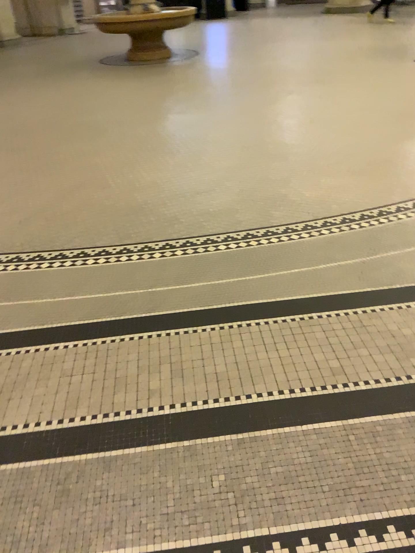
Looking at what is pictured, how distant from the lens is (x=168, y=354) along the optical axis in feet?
6.21

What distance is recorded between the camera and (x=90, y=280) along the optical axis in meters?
2.41

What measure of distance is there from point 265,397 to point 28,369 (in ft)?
3.16

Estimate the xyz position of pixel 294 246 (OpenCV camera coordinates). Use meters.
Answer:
(0.49, -0.14, 2.58)

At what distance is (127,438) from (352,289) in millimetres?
1253

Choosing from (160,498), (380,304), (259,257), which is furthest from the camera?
(259,257)

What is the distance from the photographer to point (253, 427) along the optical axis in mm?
1563

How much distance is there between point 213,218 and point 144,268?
2.19 feet

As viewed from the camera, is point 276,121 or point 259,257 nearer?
point 259,257

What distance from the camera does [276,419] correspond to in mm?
1584

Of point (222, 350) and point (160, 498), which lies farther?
point (222, 350)

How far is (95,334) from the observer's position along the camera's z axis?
202 centimetres

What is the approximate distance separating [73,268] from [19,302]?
367 mm

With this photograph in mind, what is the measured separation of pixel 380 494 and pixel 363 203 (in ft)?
6.71

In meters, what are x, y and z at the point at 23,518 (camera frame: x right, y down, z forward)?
(-0.54, 0.73, 1.34)

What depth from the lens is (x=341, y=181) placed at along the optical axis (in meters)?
3.29

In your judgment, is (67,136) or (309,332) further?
(67,136)

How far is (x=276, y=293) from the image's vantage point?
2199mm

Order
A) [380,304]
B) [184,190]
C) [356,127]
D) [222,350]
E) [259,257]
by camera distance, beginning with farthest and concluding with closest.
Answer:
[356,127]
[184,190]
[259,257]
[380,304]
[222,350]

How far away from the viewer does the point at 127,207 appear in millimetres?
3146

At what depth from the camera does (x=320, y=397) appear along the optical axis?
1649mm

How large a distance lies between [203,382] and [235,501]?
492 millimetres

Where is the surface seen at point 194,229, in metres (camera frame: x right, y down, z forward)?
(-0.07, -0.26, 2.82)
